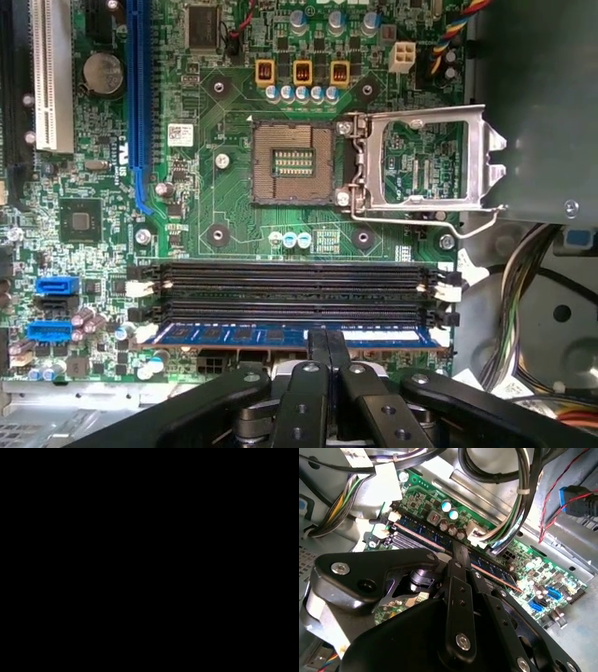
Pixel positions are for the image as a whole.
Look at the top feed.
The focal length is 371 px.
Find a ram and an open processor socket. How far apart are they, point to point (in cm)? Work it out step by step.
Ram: pixel (291, 334), depth ≈ 17.8 cm
Open processor socket: pixel (294, 162), depth ≈ 18.8 cm
Offset in the image plane ≈ 8.5 cm
Depth offset = 18.8 - 17.8 = 1.0 cm
Total distance = √(offset in the image plane² + depth offset²) = √(8.5² + 1.0²) = 8.6 cm
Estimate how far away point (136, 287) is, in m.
0.176
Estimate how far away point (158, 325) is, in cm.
18.3
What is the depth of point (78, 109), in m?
0.188
